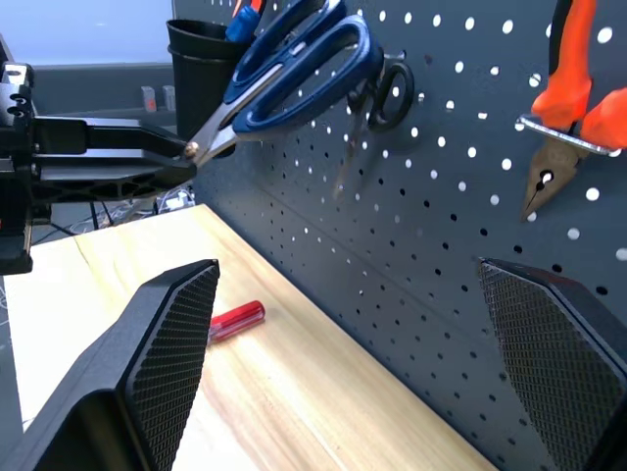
Which is farther out, pixel (557, 107) or the red-handle screwdriver seen at (236, 318)? Reply in plain English.
Answer: My answer is the red-handle screwdriver seen at (236, 318).
Tell me the distance from the camera to the small dark scissors seen at (377, 98). In meters, please. Reply in plain English.
Answer: Somewhere near 0.268 m.
depth from camera for pixel (46, 146)
In meters, please. Reply in plain English.
Answer: It's 0.187 m away.
